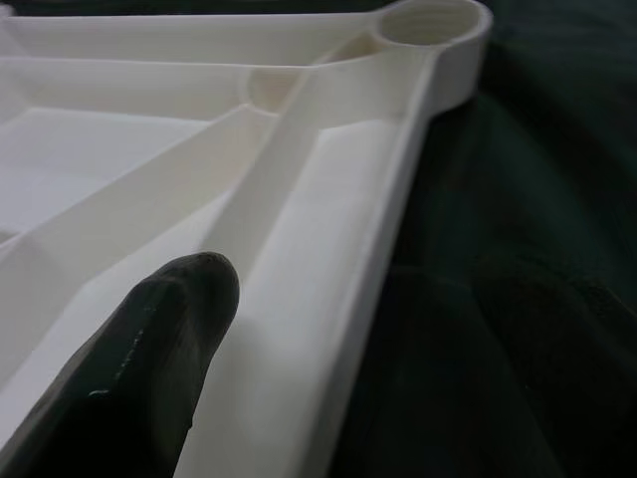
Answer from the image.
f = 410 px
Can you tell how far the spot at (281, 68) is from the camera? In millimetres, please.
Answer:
Around 184 mm.
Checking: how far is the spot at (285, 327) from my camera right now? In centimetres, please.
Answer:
Around 12.7 cm.
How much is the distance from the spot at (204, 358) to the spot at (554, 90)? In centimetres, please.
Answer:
Around 23.1 cm.
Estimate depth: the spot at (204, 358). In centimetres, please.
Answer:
Around 8.0 cm.
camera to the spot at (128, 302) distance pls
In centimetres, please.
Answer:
Around 6.7 cm.
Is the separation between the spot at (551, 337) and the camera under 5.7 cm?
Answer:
No.
